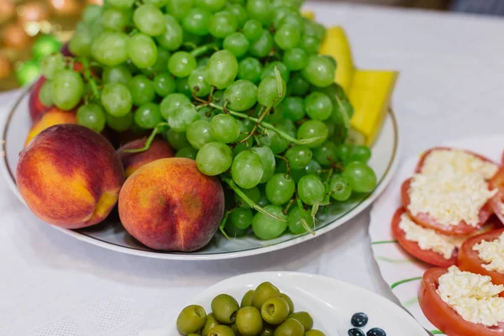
**Question:** In the real world, how wide is the green olive located at (224, 308)?
**Answer:** Around 2 cm

**Question:** I need the width of the ripe peach located at (70, 176).
**Answer:** Around 7 cm

**Question:** What is the direct line distance between the ripe peach located at (70, 176) and the tomato slice located at (437, 224)?
**Answer:** Around 24 cm

**Question:** For my lab report, what is the width of the single green grape located at (66, 89)?
**Answer:** Around 2 cm

**Question:** What's the as-the-crow-flies distance from the crumbled white cheese located at (458, 163) to the single green grape located at (66, 89)?
**Answer:** Around 29 cm

**Question:** Order the green olive located at (224, 308) and the crumbled white cheese located at (458, 163) by distance to the camera: which is closest?
**Answer:** The green olive

